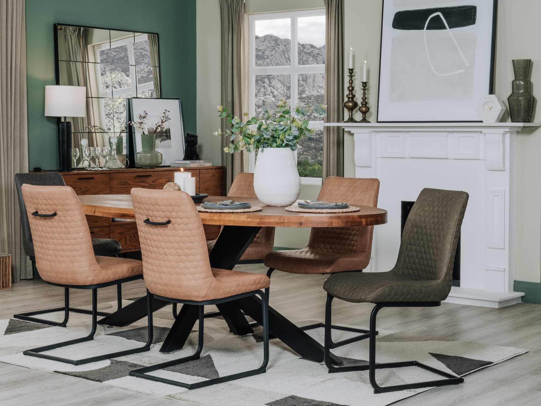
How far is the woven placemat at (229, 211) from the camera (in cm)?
349.6
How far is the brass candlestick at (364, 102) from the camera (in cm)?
602.7
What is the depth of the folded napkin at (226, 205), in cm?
357.4
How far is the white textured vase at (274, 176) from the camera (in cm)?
377.9
